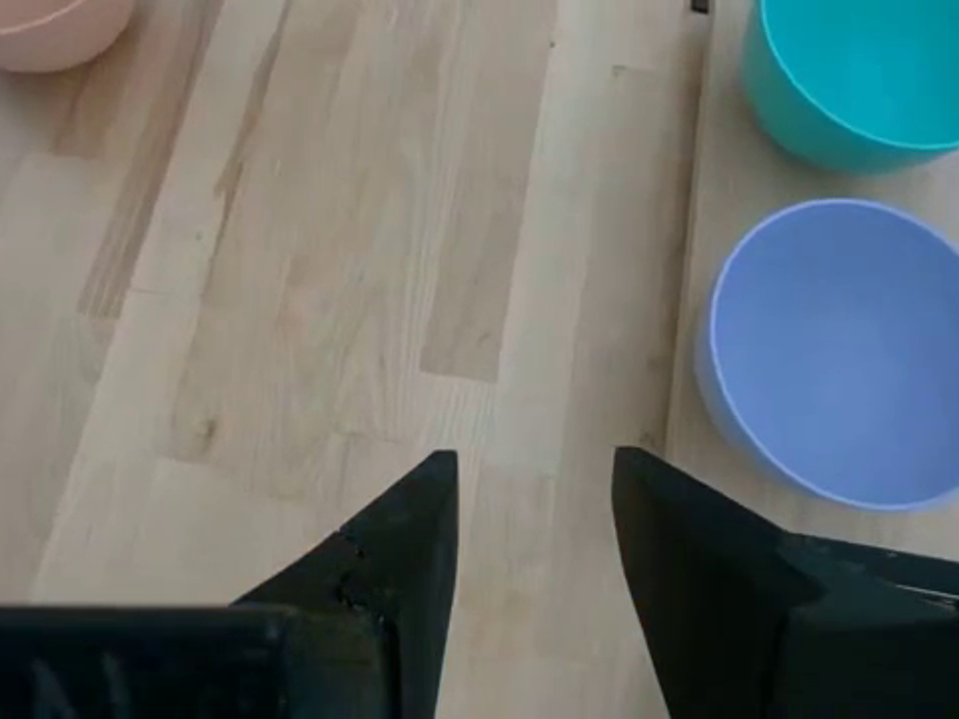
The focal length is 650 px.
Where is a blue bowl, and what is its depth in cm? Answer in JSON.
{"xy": [856, 368], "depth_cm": 34.9}
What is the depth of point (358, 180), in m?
0.426
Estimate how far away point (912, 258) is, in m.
0.321
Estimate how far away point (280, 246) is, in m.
0.411
